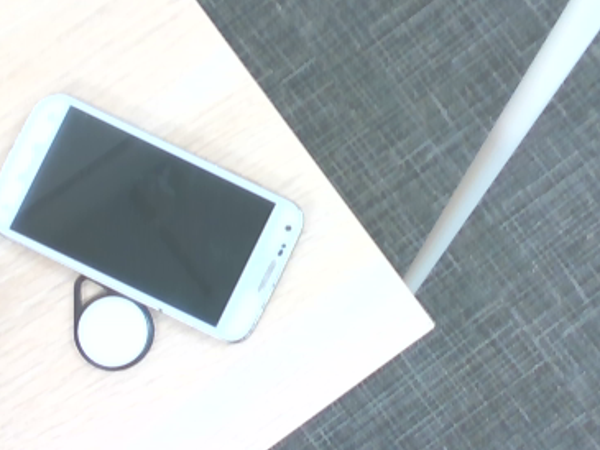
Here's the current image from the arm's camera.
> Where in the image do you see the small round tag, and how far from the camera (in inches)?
(114, 330), 17.2 inches
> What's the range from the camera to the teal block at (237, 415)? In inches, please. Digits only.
no teal block in view
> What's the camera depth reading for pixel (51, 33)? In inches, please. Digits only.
17.5
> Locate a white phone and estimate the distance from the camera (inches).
(147, 217), 17.0 inches
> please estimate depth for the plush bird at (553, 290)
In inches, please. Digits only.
not found
